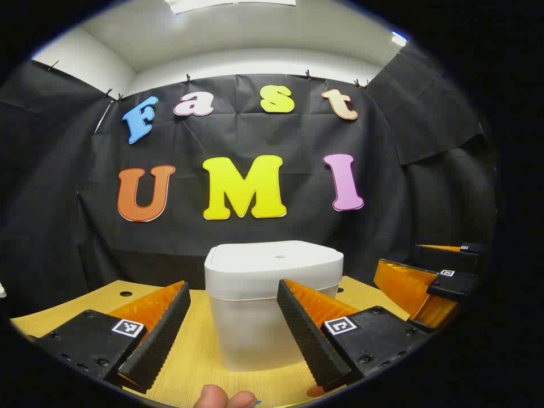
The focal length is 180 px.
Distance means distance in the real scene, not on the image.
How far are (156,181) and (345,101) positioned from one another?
112.8 centimetres

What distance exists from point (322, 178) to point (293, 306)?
2.307 ft

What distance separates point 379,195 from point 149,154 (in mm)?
1104

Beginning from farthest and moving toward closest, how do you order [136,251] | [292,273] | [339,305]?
[136,251], [292,273], [339,305]

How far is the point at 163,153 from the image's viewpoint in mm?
668

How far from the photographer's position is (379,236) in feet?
2.442

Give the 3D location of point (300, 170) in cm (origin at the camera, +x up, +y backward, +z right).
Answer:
(15.8, -75.2, 12.5)

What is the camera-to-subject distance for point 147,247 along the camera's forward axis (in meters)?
0.578

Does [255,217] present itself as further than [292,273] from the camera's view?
Yes

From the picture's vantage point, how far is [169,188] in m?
0.650

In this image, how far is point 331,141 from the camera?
2.607 feet

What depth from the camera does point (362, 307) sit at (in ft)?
1.392

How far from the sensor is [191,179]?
2.217 ft

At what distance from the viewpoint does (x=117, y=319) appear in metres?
0.047

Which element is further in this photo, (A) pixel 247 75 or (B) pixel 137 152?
(A) pixel 247 75

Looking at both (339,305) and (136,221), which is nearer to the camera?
(339,305)

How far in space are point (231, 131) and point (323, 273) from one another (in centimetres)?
75.8

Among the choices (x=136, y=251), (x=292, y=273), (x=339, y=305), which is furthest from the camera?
(x=136, y=251)

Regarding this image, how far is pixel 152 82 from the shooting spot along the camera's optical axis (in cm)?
68.7

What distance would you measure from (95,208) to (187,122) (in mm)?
633

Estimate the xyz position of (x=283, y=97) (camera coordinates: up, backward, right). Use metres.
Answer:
(0.640, -0.809, 0.090)

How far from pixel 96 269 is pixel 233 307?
84.3cm

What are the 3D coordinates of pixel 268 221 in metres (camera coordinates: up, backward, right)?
(-0.077, -0.707, -0.013)
